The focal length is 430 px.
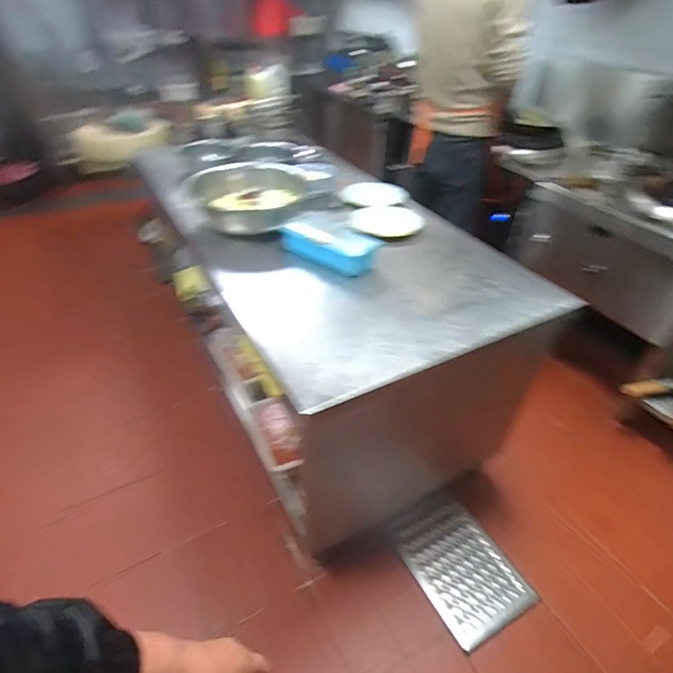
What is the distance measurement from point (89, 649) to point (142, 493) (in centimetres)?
129.0

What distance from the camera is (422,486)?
1.451 meters

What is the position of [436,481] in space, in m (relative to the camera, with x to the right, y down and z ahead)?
(0.337, 0.490, 1.454)

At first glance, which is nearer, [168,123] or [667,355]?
[667,355]

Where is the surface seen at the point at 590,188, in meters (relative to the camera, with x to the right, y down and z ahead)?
(1.069, -0.624, 1.808)

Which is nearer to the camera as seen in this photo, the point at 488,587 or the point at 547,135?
the point at 488,587

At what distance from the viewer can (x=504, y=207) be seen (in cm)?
194.6

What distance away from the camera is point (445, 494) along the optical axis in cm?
146.6

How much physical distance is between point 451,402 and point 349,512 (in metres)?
0.488

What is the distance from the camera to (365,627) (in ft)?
3.997

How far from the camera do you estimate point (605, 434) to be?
64.11 inches

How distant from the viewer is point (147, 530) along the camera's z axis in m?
1.477

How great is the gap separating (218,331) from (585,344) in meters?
1.445

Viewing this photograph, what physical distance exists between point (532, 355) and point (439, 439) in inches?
15.90

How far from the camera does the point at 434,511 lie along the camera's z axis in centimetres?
145.4

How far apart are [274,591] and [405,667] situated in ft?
1.461

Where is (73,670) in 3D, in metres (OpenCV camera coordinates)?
(-0.200, 0.254, 0.327)

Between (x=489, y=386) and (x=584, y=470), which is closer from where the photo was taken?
(x=489, y=386)

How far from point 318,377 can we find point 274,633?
84.6 centimetres

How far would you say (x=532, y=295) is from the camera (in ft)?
3.619

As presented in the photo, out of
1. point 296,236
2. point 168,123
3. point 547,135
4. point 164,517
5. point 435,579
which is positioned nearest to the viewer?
point 296,236

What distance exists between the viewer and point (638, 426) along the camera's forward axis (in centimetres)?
162.4

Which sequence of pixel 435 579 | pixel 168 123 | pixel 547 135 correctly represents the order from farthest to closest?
pixel 168 123, pixel 547 135, pixel 435 579
